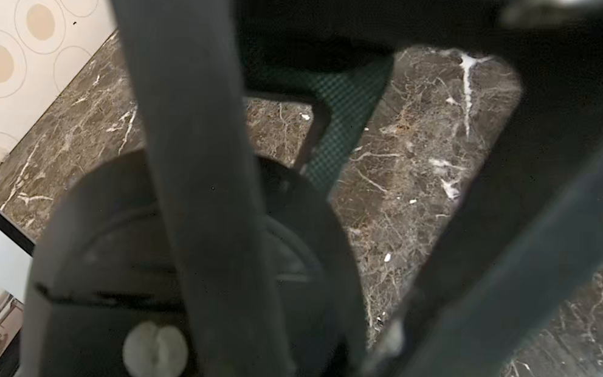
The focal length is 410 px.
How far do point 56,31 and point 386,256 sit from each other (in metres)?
0.650

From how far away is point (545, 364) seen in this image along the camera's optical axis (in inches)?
12.27

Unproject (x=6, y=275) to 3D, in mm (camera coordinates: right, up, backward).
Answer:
(-266, -77, -323)

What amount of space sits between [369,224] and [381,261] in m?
0.034

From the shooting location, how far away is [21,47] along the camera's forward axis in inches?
22.71

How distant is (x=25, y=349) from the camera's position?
2.34 inches

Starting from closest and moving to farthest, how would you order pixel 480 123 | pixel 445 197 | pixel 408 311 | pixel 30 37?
pixel 408 311 < pixel 445 197 < pixel 480 123 < pixel 30 37

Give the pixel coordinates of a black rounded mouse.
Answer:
(111, 290)

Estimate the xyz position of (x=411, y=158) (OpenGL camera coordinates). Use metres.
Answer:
(0.094, 0.028, -0.420)

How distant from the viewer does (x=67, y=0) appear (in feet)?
2.130

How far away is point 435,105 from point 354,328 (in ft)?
1.361

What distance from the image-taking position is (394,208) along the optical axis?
1.281 ft

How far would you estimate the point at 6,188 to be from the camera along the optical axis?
50.1cm

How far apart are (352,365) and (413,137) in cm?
38.6

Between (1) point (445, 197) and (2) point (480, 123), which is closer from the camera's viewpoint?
(1) point (445, 197)

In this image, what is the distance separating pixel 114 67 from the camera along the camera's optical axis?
25.15 inches

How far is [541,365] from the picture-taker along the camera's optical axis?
1.023 ft

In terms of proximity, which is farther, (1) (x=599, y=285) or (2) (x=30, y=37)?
(2) (x=30, y=37)
